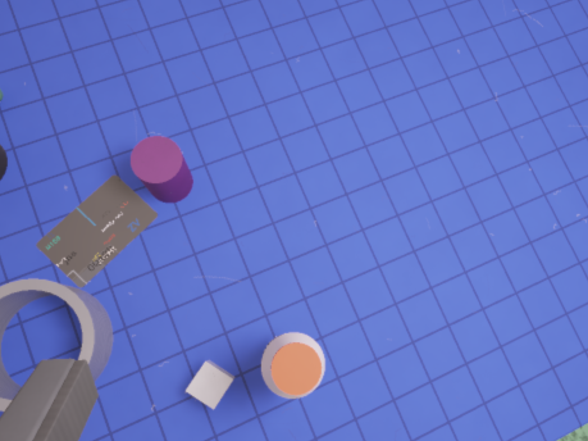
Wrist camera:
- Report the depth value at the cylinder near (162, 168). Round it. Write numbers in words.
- forty-one centimetres
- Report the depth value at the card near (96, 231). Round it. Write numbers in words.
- forty-six centimetres
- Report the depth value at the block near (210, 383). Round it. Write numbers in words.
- forty-one centimetres
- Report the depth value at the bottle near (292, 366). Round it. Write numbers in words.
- thirty-one centimetres
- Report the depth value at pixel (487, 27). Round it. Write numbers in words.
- fifty-two centimetres
